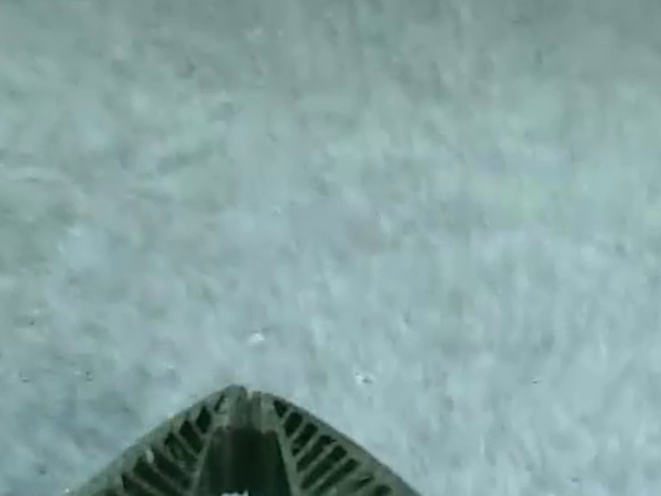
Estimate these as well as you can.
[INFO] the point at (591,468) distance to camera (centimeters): 18
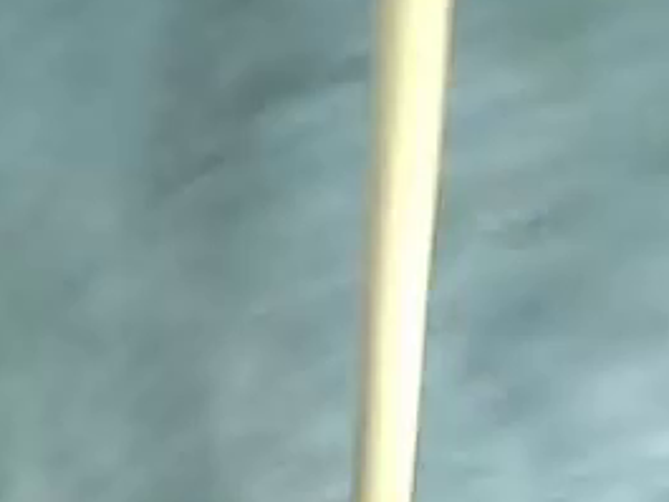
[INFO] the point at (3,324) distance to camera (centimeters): 14
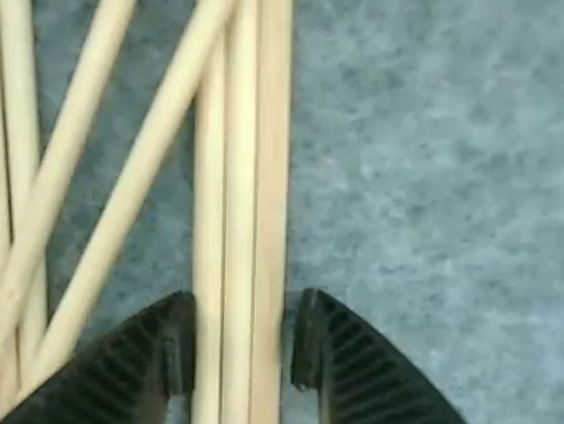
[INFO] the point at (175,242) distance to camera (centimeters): 14
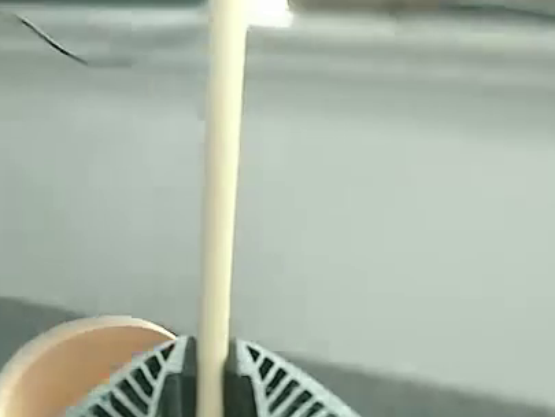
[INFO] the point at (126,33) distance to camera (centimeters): 40
